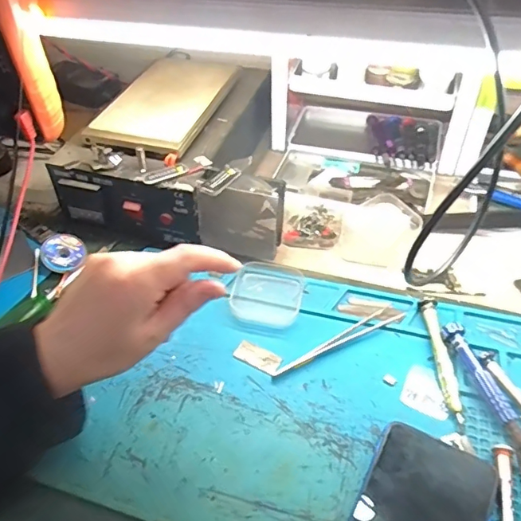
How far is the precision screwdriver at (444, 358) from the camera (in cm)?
40.3
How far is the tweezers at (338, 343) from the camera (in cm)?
42.4
